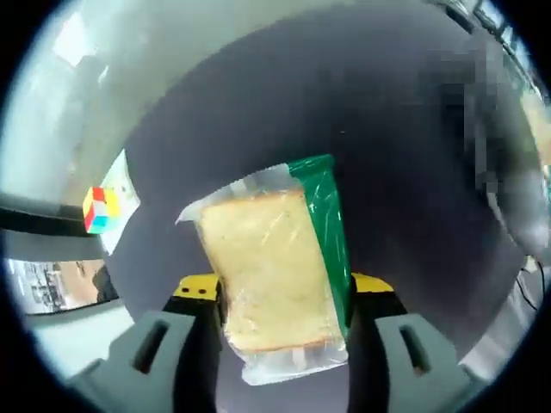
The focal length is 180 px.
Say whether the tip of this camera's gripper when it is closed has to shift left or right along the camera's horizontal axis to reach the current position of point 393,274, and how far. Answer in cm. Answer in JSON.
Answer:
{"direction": "right", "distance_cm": 10.0}

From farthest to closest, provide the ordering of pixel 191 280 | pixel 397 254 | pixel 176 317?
pixel 397 254
pixel 191 280
pixel 176 317

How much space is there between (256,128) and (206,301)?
5.33 inches

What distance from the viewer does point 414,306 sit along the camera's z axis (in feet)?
0.392

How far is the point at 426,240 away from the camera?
0.126 meters

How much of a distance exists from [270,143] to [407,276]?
169 millimetres

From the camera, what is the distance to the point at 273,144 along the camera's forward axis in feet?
0.468

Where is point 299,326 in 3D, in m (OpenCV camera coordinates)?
(0.009, 0.064, 0.080)

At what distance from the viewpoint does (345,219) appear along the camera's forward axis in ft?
0.466

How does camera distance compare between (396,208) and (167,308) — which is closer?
(167,308)

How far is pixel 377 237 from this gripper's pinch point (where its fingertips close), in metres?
0.086

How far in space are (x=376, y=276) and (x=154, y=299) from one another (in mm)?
253

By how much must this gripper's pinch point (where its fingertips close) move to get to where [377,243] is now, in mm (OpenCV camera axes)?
(83, -19, 11)

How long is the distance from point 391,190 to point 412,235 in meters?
0.045

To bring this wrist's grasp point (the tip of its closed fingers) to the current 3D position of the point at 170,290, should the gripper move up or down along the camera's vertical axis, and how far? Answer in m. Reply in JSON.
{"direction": "down", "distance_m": 0.048}

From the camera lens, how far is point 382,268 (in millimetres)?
131

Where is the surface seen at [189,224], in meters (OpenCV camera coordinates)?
(-0.092, 0.020, 0.166)

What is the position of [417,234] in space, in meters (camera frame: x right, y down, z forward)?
(0.122, 0.027, 0.128)

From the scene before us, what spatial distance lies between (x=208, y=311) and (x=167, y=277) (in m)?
0.139

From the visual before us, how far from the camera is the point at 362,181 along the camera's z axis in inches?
5.61

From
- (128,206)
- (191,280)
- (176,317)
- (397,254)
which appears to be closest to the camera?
(176,317)

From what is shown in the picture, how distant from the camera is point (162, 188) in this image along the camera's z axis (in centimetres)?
17.8

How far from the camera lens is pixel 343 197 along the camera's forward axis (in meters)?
0.144

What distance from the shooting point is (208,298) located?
76 mm

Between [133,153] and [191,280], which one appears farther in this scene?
[133,153]

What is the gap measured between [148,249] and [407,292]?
0.285 metres

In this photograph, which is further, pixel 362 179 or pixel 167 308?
pixel 362 179
